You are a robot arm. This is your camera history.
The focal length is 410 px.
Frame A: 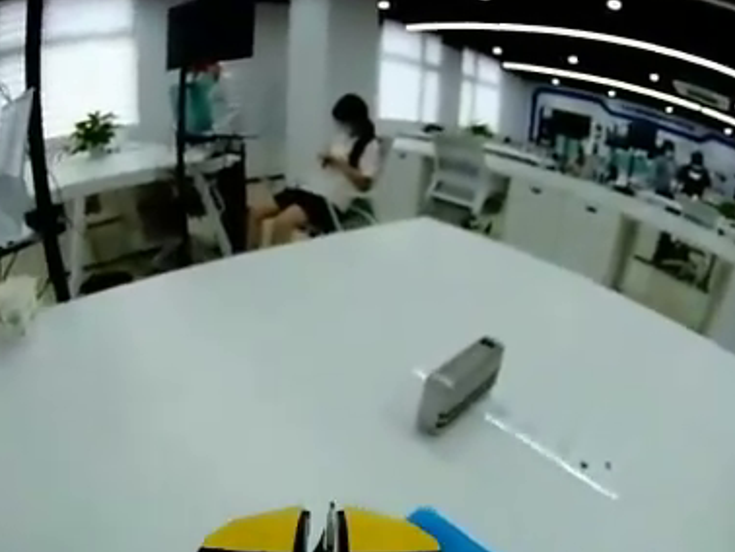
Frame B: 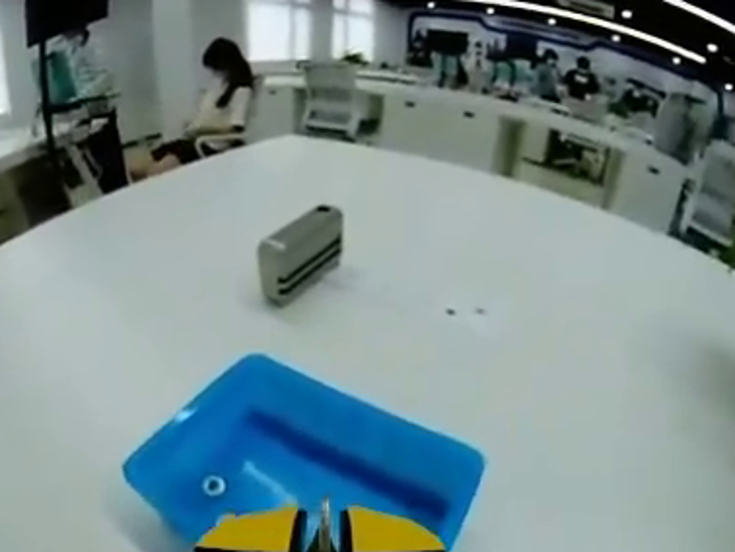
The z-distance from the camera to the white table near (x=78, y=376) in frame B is 0.29 meters.
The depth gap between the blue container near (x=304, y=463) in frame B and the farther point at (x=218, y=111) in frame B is 1.81 meters.
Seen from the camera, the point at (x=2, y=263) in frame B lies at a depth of 0.45 meters.
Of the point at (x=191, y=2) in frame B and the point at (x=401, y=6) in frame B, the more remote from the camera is the point at (x=401, y=6) in frame B.
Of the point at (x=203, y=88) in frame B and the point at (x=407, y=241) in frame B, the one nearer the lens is the point at (x=407, y=241) in frame B.
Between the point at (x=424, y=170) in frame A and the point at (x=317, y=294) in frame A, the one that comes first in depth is the point at (x=317, y=294) in frame A.
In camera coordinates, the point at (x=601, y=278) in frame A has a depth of 2.28 meters.
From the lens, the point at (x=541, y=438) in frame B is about 0.28 meters away.
